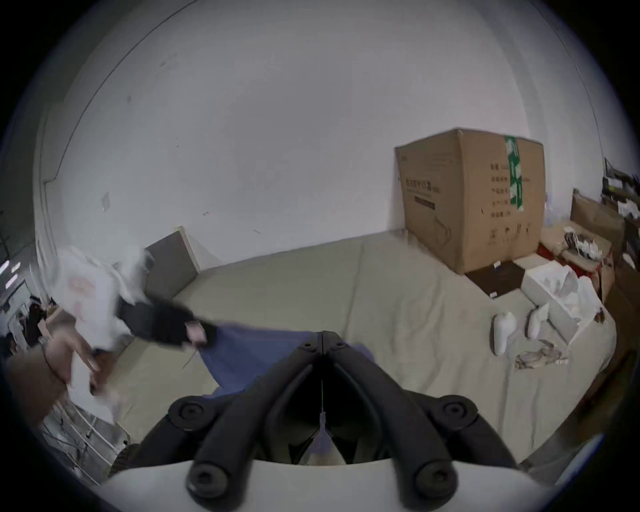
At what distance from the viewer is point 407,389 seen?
0.29 meters

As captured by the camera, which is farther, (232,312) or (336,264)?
(336,264)

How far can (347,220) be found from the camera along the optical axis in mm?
1112

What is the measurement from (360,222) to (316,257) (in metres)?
0.35

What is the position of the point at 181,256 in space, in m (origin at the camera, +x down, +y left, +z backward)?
(0.001, 0.983, -1.111)

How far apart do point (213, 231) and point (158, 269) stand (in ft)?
1.49

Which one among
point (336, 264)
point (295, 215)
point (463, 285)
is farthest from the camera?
point (295, 215)

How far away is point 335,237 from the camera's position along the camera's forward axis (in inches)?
45.53

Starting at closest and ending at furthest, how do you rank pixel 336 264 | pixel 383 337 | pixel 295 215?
pixel 383 337, pixel 336 264, pixel 295 215

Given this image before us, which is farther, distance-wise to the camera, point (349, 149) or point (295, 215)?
point (295, 215)

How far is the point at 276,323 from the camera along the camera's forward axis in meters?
0.57

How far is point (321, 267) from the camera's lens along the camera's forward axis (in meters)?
0.87

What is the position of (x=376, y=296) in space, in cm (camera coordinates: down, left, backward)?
(12.9, -18.3, -58.2)

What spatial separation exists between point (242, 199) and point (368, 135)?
0.84m

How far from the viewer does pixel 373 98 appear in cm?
79.9

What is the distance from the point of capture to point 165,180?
1013mm

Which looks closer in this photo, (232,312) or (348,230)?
(232,312)

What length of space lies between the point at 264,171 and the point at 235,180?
19.6cm

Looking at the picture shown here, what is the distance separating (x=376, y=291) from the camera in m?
0.60

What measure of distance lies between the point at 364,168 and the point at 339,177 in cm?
15.2

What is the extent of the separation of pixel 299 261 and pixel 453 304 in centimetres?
73.9

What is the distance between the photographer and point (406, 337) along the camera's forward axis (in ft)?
1.33

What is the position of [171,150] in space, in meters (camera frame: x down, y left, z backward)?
(-0.750, 1.046, -0.925)
